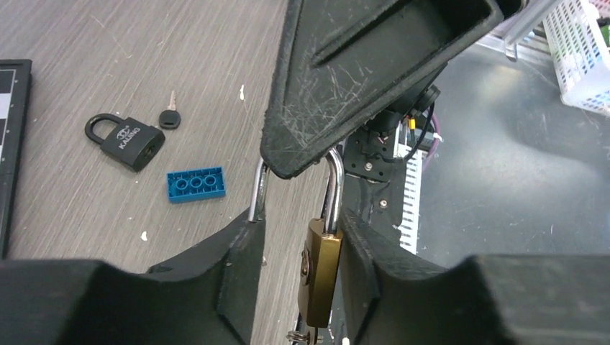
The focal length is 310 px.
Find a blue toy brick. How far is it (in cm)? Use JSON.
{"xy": [193, 185], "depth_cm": 37.0}
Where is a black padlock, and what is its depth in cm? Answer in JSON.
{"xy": [132, 144], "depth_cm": 36.1}
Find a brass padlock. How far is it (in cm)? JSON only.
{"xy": [321, 253], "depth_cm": 10.5}
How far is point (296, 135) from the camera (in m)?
0.093
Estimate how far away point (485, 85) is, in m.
0.555
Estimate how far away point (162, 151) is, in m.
0.393
